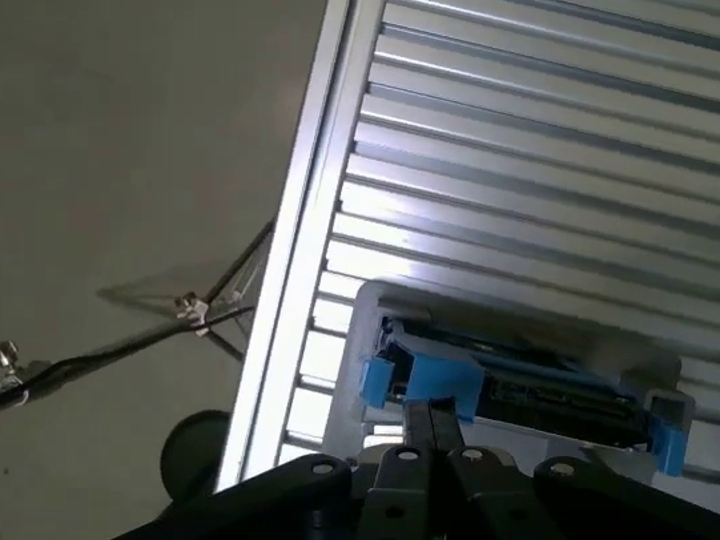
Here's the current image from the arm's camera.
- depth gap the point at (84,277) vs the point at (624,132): 835 mm.
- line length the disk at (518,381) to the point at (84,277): 1179 mm.
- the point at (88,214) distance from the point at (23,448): 529 mm.
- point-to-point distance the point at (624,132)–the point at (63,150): 1196 mm.
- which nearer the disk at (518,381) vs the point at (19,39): The disk at (518,381).
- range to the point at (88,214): 1174 mm.
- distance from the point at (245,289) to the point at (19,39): 769 mm.
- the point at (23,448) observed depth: 1178 mm.
